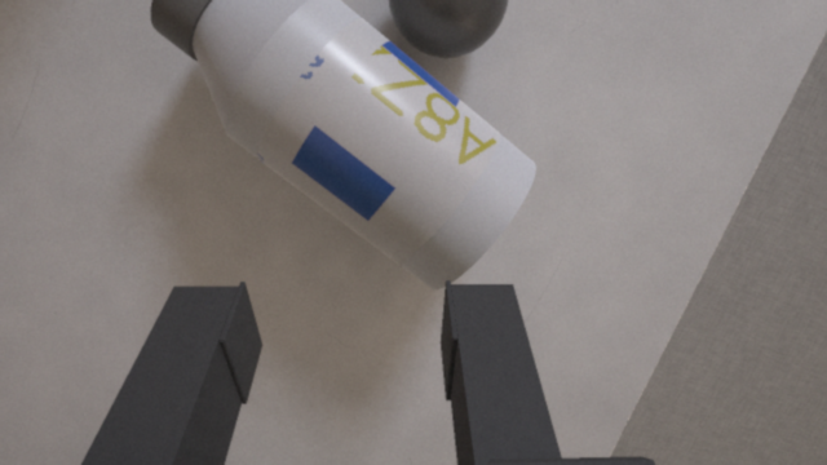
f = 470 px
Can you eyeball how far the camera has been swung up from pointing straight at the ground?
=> 11 deg
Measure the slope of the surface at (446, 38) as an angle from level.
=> 55 deg
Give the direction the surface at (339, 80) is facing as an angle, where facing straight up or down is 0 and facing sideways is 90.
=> 16 deg
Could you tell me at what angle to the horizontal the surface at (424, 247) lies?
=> 32 deg
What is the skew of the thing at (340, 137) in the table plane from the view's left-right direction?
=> 38 deg
